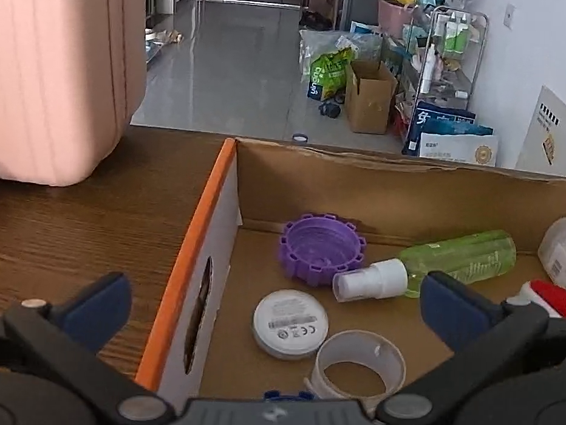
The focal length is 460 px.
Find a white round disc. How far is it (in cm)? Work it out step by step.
Location: (290, 323)
Endpoints: (251, 324), (328, 324)
Span in the image = 328 - 251 = 77 px
True span ≈ 4.2 cm
Depth = focal length · true span / span in the image = 460 · 4.2 / 77 = 25.1 cm
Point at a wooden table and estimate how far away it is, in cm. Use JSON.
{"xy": [49, 239], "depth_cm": 28.6}
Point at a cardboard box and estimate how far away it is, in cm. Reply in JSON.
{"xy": [432, 185], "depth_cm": 28.9}
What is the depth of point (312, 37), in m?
2.594
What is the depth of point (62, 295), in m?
0.248
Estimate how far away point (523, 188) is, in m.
0.283
